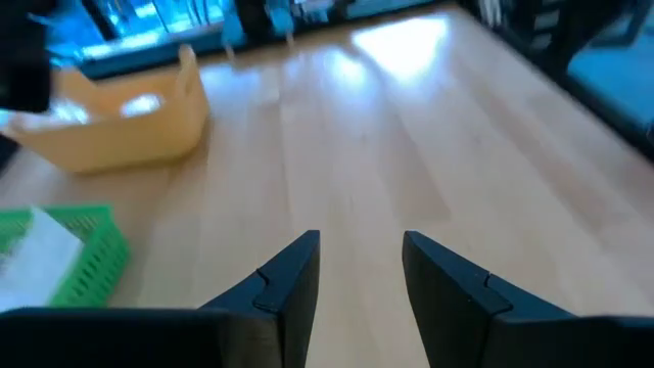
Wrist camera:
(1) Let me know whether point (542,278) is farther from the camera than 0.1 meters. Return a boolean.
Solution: True
